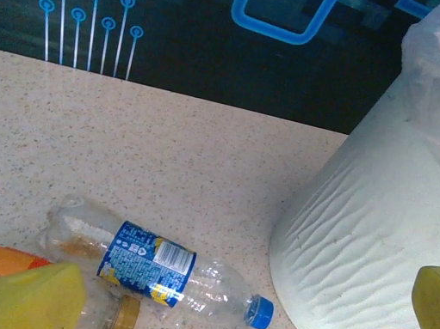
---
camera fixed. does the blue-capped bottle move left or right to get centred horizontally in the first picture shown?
right
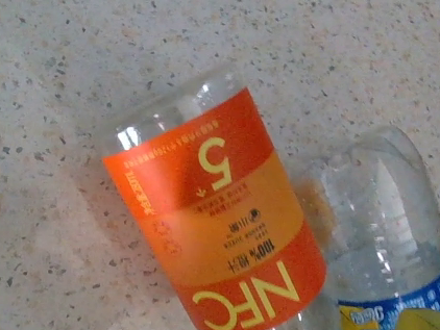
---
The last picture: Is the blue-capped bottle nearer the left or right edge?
right
